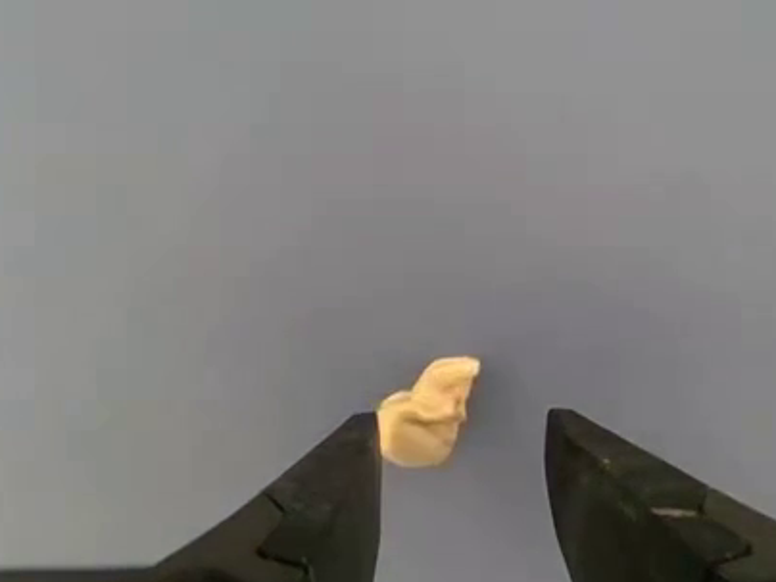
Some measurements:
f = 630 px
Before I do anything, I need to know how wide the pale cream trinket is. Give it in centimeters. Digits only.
1.7
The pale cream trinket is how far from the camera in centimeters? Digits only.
12.0
